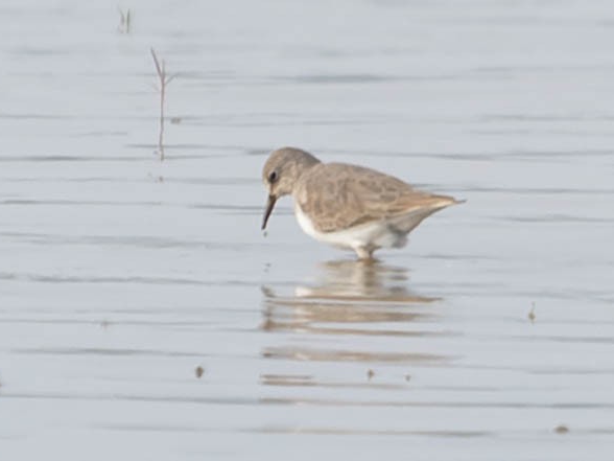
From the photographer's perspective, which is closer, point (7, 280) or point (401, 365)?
point (401, 365)

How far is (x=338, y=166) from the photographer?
48.2 feet

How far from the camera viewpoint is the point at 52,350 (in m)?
10.8

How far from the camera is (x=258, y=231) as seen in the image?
49.2 ft

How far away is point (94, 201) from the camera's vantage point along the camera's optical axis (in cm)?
1594

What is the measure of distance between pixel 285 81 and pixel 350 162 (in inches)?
188

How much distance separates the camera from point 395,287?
13002mm

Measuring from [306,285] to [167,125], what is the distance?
6.70 metres

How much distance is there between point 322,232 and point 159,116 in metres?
6.07

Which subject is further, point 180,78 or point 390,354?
point 180,78

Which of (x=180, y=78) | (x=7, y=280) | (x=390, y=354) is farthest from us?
(x=180, y=78)

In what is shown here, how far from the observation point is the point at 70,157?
1788cm

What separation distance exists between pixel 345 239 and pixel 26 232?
2013 millimetres

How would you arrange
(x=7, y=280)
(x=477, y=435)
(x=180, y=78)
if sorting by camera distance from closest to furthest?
(x=477, y=435) → (x=7, y=280) → (x=180, y=78)

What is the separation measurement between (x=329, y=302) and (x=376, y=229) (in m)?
1.73

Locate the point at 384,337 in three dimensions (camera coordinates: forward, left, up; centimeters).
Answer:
(1122, -37, -51)

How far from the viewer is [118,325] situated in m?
11.5

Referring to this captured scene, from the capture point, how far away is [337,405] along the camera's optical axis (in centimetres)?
963

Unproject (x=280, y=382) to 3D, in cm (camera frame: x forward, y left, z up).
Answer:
(1012, 11, -65)

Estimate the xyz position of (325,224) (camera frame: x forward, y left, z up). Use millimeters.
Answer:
(14126, -109, 37)

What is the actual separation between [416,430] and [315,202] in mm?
5193

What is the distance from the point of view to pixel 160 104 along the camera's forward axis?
2067cm
